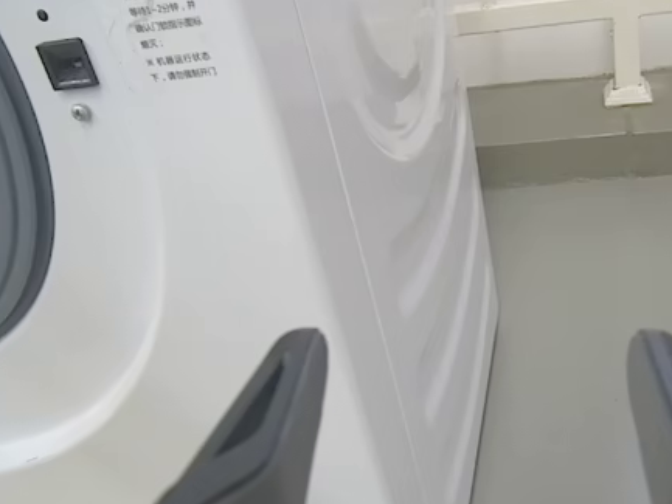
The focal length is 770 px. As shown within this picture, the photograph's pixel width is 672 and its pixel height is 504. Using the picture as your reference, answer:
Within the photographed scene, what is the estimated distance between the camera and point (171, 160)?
0.323m

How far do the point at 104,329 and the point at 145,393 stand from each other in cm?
3.9

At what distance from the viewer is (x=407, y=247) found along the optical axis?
466 millimetres

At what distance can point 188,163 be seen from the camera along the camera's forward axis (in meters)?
0.322

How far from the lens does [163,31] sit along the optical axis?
292 millimetres

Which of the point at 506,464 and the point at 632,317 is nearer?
the point at 506,464

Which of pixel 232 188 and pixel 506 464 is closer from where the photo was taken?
pixel 232 188

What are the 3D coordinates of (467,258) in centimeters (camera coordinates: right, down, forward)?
(11.2, 0.6, 63.0)

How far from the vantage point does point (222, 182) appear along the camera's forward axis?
0.321 meters

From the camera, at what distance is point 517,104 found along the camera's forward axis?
106.5 cm

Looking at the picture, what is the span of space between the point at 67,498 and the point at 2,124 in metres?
0.237

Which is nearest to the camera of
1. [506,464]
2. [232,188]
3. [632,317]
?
[232,188]

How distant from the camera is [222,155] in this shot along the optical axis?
0.314 metres

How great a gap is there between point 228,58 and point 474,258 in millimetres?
407

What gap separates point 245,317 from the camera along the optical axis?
358 mm

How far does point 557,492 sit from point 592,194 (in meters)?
0.492

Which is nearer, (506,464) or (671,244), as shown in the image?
(506,464)

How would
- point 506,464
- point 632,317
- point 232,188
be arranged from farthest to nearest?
1. point 632,317
2. point 506,464
3. point 232,188

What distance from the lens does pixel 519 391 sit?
70.9cm

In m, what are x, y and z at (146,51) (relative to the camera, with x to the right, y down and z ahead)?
(-0.070, -0.076, 0.298)

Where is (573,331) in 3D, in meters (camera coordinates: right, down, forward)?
(0.244, 0.082, 0.758)

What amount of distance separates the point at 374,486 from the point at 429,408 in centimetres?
10.2

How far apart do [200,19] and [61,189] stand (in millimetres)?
129
